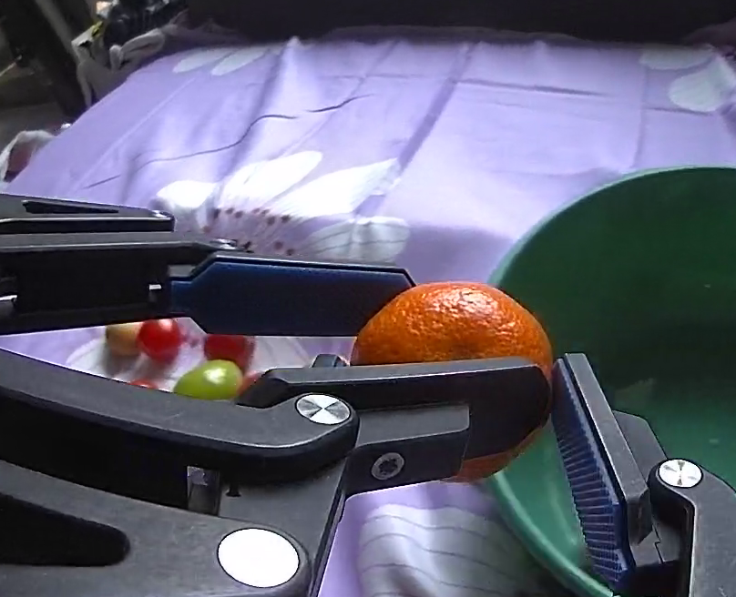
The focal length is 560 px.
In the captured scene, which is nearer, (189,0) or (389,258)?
(389,258)

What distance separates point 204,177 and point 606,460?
1.376 feet

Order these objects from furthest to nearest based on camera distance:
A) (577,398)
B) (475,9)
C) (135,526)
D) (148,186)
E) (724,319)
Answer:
(475,9) > (148,186) > (724,319) > (577,398) > (135,526)

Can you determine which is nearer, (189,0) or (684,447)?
(684,447)

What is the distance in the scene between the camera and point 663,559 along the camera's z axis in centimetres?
6.2

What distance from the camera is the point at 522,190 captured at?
0.35m

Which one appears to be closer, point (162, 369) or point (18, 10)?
point (162, 369)

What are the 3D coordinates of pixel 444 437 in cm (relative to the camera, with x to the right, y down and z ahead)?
(1.0, 1.9, 7.6)

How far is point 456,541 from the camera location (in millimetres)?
185

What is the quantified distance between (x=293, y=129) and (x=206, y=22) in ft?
1.34

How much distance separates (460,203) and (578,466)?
0.26m

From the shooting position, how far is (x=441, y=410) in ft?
0.27

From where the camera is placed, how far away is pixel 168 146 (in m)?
0.50

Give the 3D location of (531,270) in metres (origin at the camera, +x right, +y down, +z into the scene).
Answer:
(0.066, -0.011, 0.220)

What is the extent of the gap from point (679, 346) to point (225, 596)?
0.841ft

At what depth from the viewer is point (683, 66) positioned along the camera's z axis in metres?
0.41

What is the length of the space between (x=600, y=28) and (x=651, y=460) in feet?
1.81

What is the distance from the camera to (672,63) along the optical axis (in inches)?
16.39

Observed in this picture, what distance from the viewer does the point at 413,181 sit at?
14.10 inches

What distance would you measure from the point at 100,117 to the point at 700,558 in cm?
70.6

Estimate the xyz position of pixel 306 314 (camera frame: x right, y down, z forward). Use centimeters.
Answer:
(-1.4, 0.4, 13.0)

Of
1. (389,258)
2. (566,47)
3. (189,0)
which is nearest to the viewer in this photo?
(389,258)

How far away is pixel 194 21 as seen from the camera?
0.73 m
